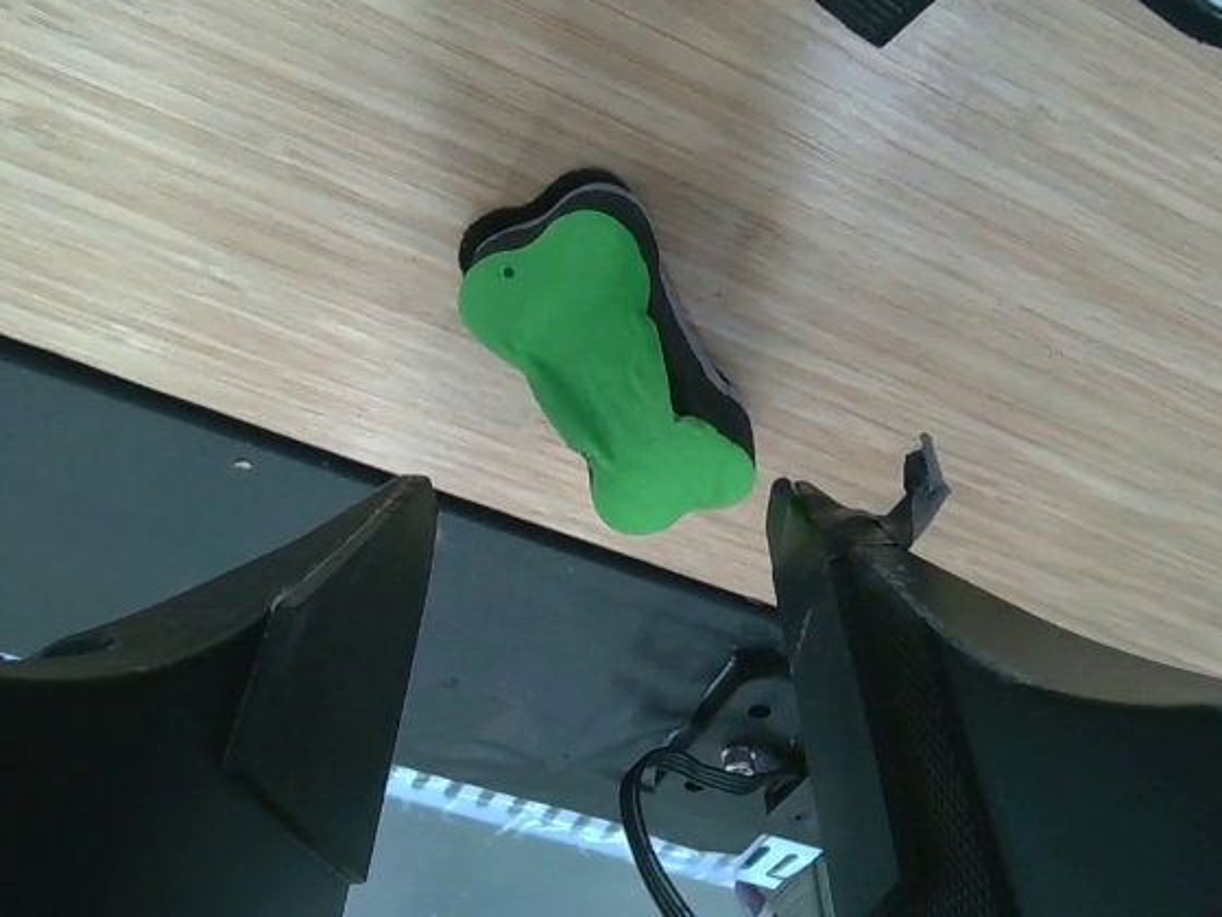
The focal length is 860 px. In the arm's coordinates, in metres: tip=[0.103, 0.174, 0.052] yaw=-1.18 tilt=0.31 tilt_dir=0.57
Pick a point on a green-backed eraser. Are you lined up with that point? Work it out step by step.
Green-backed eraser: at (564, 289)
Going straight down, the gripper lands at: (606, 422)
Error right in the picture ≈ -0.008 m
Error up in the picture ≈ 0.028 m
Picture right, in the arm's axes = (cos(yaw), sin(yaw)) = (cos(-1.18), sin(-1.18)) = (0.381, -0.925)
Picture up, in the arm's axes = (-sin(yaw), cos(yaw)) = (0.925, 0.381)
Move = error right · picture right + error up · picture up = -0.008 · (0.381, -0.925) + 0.028 · (0.925, 0.381) = (0.023, 0.018) m
Target = tip + move = (0.103, 0.174) + (0.023, 0.018) = (0.126, 0.192) m
Distance to move = √(0.023² + 0.018²) = 0.029 m
Lined up (within 0.02 m)? 0.029 ≥ 0.02, so no
